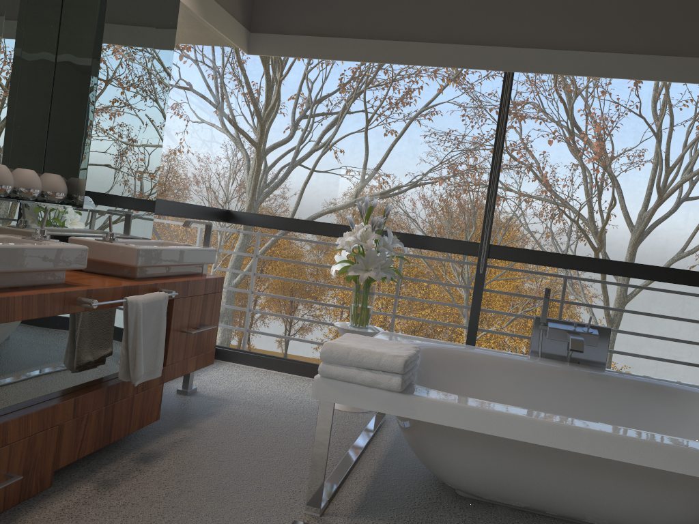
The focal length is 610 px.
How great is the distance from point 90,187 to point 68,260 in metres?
0.75

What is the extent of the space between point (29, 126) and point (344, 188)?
388cm

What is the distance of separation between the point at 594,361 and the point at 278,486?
1.84 metres

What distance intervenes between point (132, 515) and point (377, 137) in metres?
4.73

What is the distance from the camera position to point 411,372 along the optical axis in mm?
2240

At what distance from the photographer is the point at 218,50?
627 cm

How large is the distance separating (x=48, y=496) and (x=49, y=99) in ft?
5.72

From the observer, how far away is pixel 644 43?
12.0 ft

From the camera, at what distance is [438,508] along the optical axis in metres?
2.39

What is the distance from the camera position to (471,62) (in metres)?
3.88

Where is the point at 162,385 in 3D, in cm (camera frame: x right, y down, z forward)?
(-86, 60, 280)

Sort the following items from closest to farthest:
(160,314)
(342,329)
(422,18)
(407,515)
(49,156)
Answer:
(407,515)
(160,314)
(49,156)
(342,329)
(422,18)

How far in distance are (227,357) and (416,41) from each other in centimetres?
253

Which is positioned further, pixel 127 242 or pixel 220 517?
pixel 127 242

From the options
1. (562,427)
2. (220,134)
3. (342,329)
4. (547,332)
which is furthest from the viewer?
(220,134)

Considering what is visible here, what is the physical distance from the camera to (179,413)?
311cm

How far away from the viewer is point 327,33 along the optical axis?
13.5 ft

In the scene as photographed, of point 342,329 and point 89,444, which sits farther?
point 342,329

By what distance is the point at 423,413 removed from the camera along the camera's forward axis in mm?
2097

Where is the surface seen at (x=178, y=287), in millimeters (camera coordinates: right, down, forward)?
(-797, 147, 2820)

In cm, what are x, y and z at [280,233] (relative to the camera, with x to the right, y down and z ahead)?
(-196, -66, 1733)

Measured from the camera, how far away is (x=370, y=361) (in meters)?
2.12

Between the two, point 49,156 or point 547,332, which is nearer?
point 49,156
